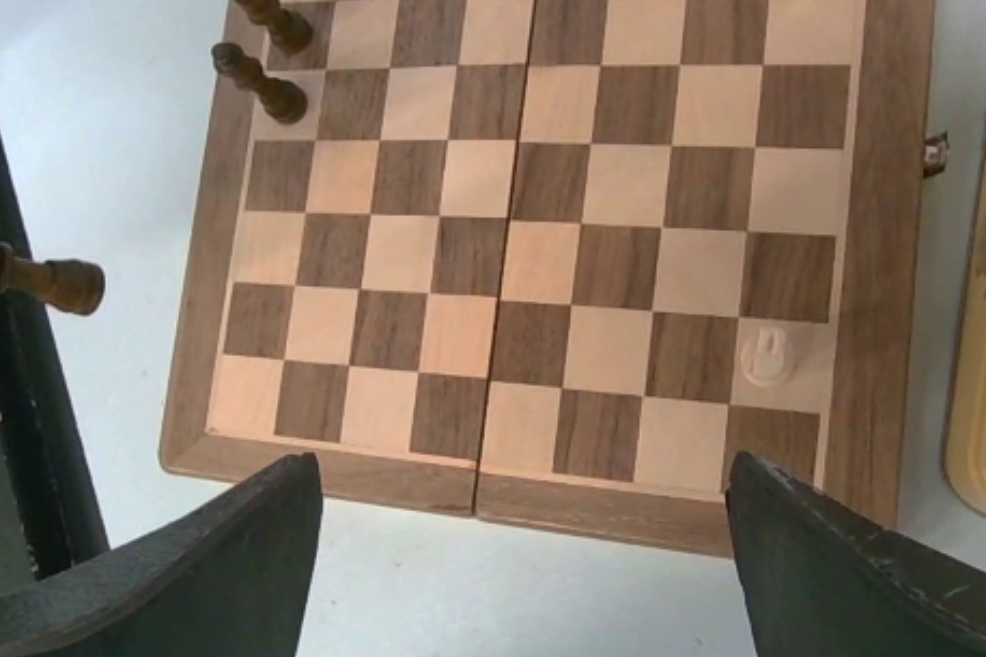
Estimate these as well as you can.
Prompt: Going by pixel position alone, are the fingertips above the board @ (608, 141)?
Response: no

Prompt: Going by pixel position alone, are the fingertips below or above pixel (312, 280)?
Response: below

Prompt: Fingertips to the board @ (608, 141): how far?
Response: 19.3 cm

